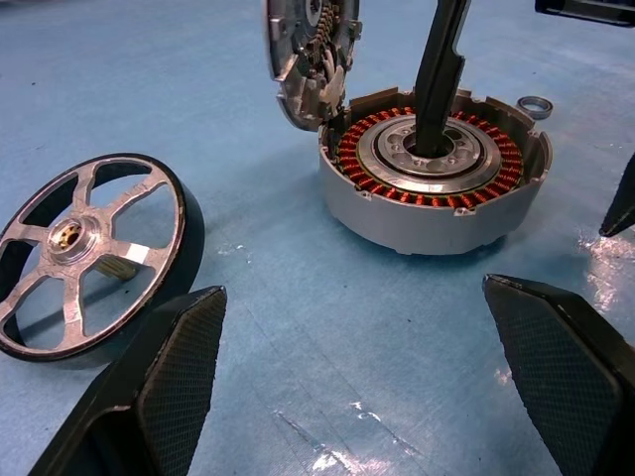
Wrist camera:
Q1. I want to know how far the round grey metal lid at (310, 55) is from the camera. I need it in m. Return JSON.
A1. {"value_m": 0.147}

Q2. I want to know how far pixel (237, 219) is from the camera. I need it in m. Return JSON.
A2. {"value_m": 0.187}

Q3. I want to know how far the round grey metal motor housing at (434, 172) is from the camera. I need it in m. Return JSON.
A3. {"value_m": 0.157}

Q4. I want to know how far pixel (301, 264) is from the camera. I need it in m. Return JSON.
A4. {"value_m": 0.167}

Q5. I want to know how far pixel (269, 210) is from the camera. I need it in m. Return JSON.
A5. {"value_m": 0.191}

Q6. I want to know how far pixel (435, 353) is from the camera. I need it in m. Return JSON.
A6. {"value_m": 0.138}

